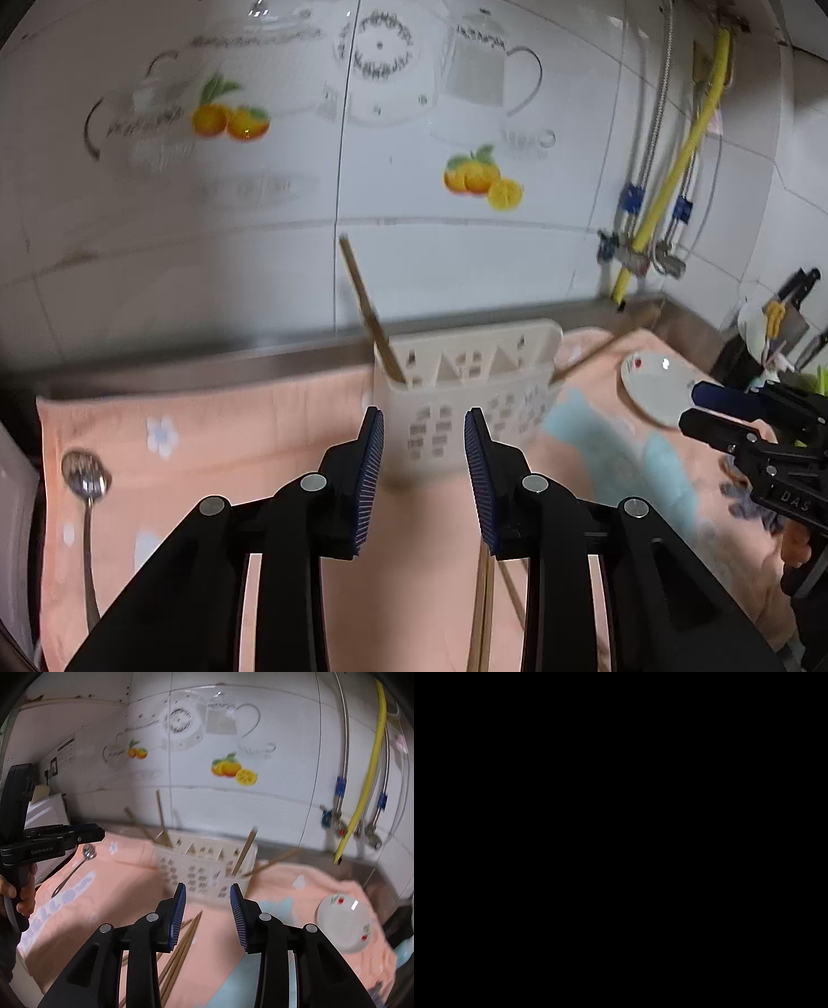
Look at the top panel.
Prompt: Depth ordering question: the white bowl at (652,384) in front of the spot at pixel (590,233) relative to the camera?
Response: No

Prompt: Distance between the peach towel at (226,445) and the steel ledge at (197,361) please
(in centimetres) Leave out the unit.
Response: 9.2

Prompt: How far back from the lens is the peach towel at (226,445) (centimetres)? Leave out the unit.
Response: 29.8

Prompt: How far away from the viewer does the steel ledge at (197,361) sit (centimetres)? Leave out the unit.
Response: 27.2

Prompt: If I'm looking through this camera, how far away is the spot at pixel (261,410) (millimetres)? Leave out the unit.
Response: 306

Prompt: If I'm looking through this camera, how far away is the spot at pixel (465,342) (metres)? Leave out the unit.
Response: 0.317

